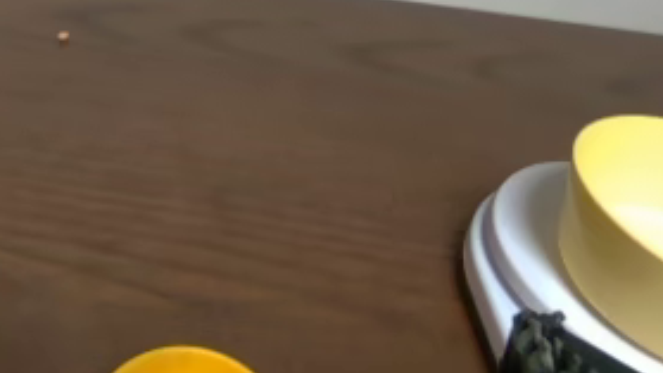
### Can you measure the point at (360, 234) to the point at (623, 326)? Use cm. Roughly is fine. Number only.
12

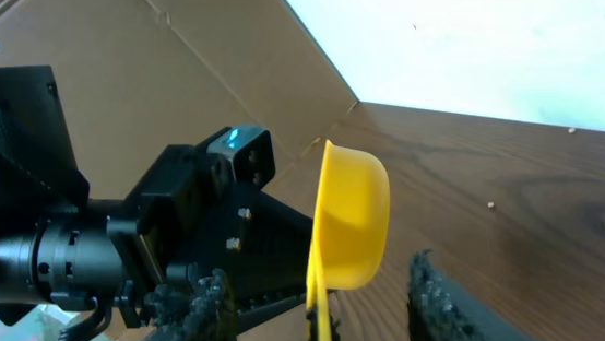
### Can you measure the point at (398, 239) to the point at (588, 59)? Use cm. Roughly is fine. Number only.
28

